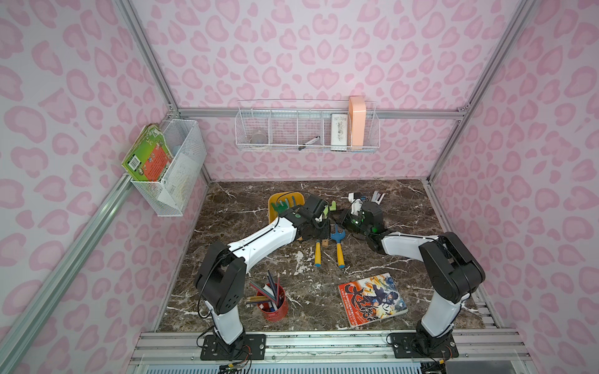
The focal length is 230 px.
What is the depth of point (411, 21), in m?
0.76
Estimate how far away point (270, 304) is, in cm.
79.8
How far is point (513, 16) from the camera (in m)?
0.74
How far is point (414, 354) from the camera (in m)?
0.73
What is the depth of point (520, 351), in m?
0.74
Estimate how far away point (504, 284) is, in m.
0.83
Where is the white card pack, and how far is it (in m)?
(338, 122), 0.938 m
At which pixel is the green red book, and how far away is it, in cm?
(147, 159), 72.7 cm
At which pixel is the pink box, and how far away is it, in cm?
(357, 104), 83.8 cm
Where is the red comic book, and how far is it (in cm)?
(370, 299), 82.8 cm
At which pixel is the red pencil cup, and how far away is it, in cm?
(271, 300), 79.3 cm
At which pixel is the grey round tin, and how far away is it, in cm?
(258, 138), 98.7 cm
